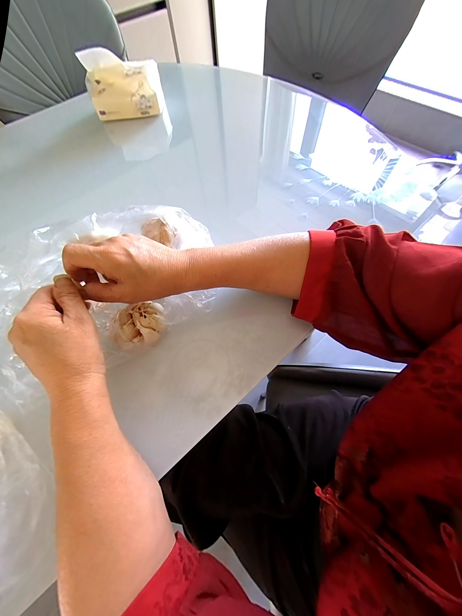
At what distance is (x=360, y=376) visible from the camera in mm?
470

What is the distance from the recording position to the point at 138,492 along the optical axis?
0.183 m

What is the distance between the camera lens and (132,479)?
0.605ft

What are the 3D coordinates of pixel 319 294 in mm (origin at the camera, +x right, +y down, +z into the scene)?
(100, -15, 244)

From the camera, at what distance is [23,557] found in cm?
17.6

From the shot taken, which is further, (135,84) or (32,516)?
(135,84)

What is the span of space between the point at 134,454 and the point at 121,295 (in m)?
0.152

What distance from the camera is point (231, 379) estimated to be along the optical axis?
0.253m

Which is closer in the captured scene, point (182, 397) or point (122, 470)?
point (122, 470)

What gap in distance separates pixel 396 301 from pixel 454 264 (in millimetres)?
47

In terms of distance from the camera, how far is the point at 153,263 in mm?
220

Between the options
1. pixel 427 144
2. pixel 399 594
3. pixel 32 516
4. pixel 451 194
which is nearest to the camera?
pixel 399 594

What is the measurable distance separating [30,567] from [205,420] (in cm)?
17.7

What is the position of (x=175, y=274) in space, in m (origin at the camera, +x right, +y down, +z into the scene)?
(-0.058, -0.035, 0.229)

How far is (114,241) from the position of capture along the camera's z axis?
21.3cm

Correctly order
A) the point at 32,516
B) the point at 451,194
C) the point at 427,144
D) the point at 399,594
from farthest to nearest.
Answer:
the point at 427,144 > the point at 451,194 > the point at 32,516 > the point at 399,594

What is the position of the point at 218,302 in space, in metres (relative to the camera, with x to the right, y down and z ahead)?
(-0.017, -0.007, 0.287)

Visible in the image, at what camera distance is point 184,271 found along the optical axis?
231 mm

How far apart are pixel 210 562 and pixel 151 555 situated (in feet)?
0.264

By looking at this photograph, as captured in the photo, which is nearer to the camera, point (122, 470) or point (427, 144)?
point (122, 470)

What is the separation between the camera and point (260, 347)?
268 millimetres

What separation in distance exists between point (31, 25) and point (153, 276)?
2.807 feet

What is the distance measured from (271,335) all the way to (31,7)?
0.966 m
